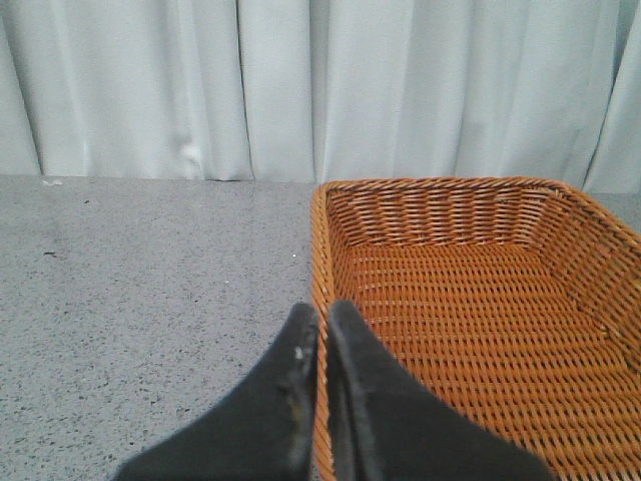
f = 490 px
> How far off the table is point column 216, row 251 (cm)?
0.0 cm
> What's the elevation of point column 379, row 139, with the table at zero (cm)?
6.3 cm
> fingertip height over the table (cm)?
15.2 cm
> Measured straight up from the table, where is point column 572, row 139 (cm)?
7.2 cm
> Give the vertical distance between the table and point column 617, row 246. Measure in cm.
6.0 cm
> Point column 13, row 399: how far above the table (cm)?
0.0 cm
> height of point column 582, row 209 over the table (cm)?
6.5 cm
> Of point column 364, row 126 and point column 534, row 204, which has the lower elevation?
point column 534, row 204
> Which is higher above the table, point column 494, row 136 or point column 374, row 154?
point column 494, row 136
